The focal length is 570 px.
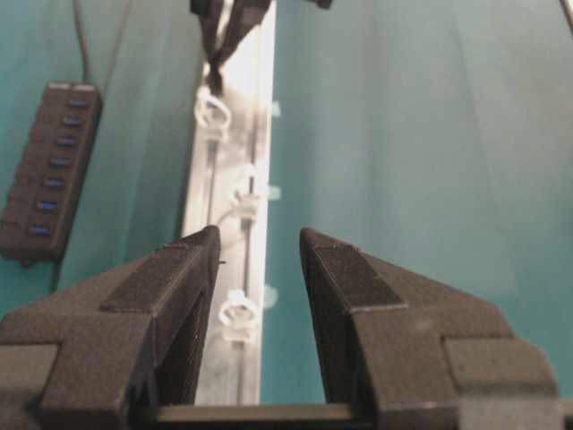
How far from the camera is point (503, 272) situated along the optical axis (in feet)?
1.433

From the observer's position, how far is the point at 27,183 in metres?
0.429

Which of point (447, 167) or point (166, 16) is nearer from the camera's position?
point (447, 167)

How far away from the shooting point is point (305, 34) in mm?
567

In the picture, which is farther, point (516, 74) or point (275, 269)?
point (516, 74)

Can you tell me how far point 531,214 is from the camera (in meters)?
0.469

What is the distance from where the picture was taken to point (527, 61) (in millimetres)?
574

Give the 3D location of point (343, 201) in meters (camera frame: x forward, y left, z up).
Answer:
(0.462, -0.055, 0.009)

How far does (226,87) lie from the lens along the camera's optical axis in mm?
496

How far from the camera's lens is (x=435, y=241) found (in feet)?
1.468

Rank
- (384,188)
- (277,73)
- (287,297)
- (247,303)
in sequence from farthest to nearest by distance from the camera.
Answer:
1. (277,73)
2. (384,188)
3. (287,297)
4. (247,303)

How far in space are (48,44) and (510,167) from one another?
0.435 m

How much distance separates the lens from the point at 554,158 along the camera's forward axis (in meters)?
0.505

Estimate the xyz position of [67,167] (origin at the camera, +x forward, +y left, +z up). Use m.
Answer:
(0.440, 0.160, 0.034)

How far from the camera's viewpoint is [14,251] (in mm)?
403

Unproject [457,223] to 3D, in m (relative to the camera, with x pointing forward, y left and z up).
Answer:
(0.458, -0.146, -0.010)

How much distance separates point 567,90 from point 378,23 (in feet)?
0.647

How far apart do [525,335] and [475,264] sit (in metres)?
0.062

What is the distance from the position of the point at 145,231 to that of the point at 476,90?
338mm

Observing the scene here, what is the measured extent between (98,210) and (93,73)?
0.149 metres

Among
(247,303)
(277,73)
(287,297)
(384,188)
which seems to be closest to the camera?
(247,303)

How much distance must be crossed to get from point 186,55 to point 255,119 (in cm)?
11.3

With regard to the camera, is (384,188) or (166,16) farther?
(166,16)
